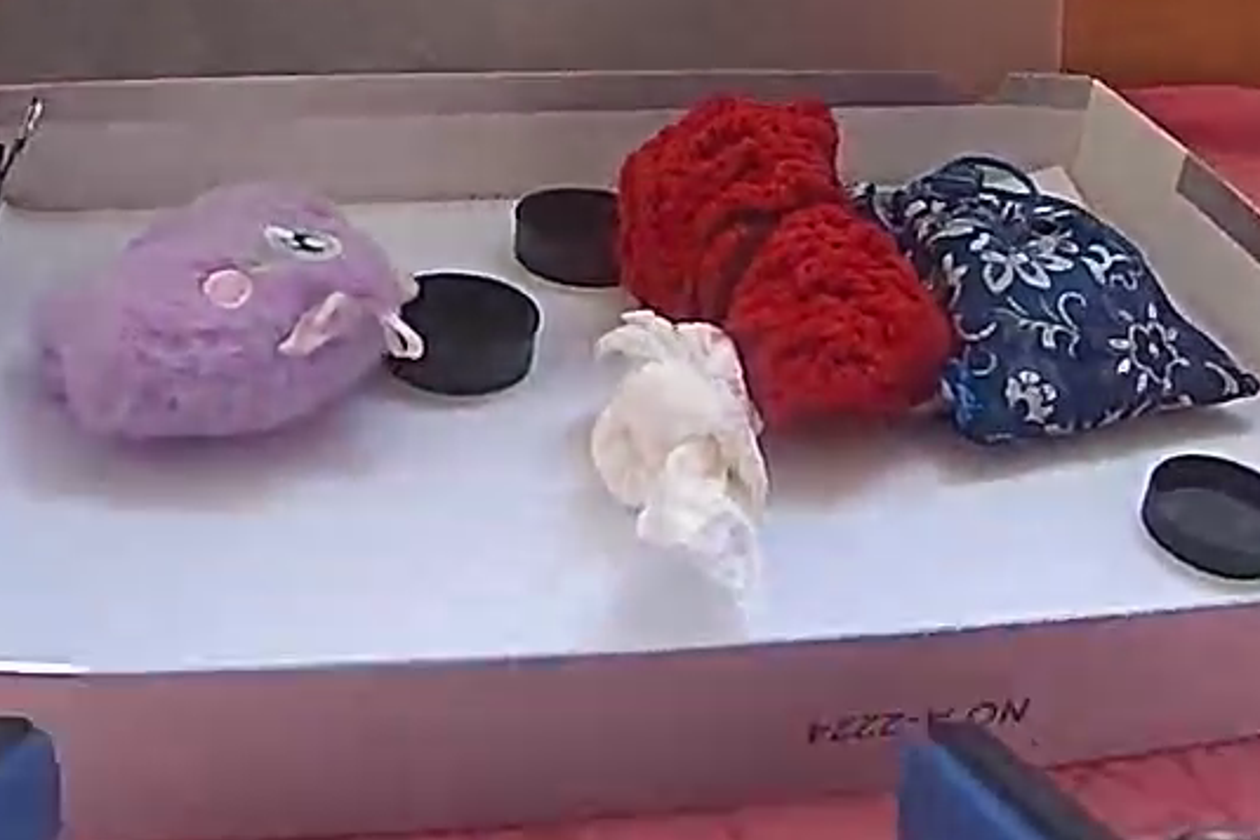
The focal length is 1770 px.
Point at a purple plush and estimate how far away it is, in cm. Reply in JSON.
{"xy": [243, 314], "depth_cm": 32.3}
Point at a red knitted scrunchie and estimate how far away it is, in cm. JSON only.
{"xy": [740, 229], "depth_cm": 36.0}
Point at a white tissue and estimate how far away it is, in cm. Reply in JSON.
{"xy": [674, 441], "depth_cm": 31.3}
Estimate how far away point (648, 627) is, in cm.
29.7
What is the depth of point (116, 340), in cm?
32.2
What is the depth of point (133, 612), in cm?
28.9
